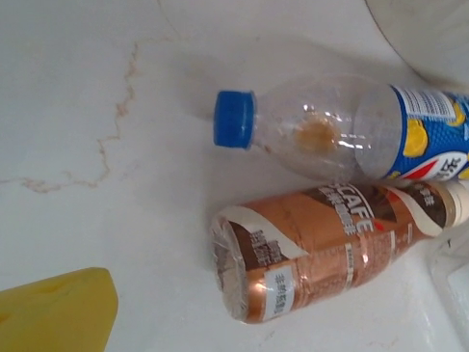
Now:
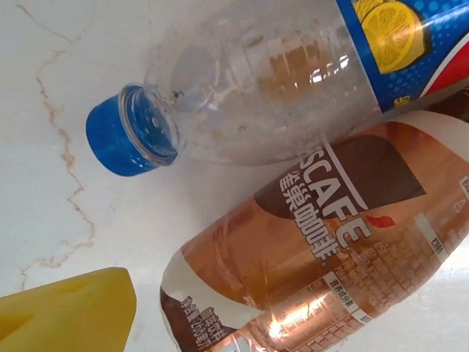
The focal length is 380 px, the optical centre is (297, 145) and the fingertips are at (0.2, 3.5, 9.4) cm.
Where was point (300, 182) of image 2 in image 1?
[336, 192]
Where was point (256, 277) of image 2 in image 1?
[309, 232]
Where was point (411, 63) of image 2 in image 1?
[415, 156]
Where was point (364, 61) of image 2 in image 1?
[401, 145]
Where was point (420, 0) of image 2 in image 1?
[430, 132]
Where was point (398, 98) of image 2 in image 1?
[396, 172]
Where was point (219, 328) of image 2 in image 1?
[278, 255]
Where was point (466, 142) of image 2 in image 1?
[414, 208]
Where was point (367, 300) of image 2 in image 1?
[358, 268]
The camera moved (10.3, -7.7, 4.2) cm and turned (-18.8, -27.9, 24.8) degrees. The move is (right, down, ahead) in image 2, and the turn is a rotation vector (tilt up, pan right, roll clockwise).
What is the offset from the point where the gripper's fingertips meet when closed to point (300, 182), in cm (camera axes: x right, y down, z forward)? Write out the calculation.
In image 1: (336, 192)
Lens distortion: small
With the camera's turn undone = (336, 192) rotated by (18.8, 27.9, -24.8) degrees = (540, -9)
Parallax in x = 540 - 300 = 240 px
Pixels from centre = 540 - 297 = 243 px
Depth = (focal length * move right - pixels from centre * move ahead) / parallax = (380 * 10.3 - 243 * 4.2) / 240 = (3914 - 1020.6) / 240 = 2893.4 / 240 = 12.1 cm
Right of the camera = (x - centre x) * depth / focal length = (300 - 297) * 12.1 / 380 = 0.1 cm
Down from the camera = (y - centre y) * depth / focal length = (182 - 145) * 12.1 / 380 = 1.2 cm
From the fingertips = (right, down, depth) - fingertips = (0.1, 1.2, 12.1) - (0.2, 3.5, 9.4) = (-0.1, -2.3, 2.7) cm
Between the fingers? no
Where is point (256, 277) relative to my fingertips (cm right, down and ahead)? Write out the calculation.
In image 1: (309, 232)
Lens distortion: small
With the camera's turn undone = (309, 232) rotated by (18.8, 27.9, -24.8) degrees = (521, 51)
Parallax in x = 521 - 256 = 265 px
Pixels from centre = 521 - 297 = 224 px
Depth = (focal length * move right - pixels from centre * move ahead) / parallax = (380 * 10.3 - 224 * 4.2) / 265 = (3914 - 940.8) / 265 = 2973.2 / 265 = 11.2 cm
Right of the camera = (x - centre x) * depth / focal length = (256 - 297) * 11.2 / 380 = -1.2 cm
Down from the camera = (y - centre y) * depth / focal length = (277 - 145) * 11.2 / 380 = 3.9 cm
From the fingertips = (right, down, depth) - fingertips = (-1.2, 3.9, 11.2) - (0.2, 3.5, 9.4) = (-1.4, 0.4, 1.8) cm
Between the fingers? maybe
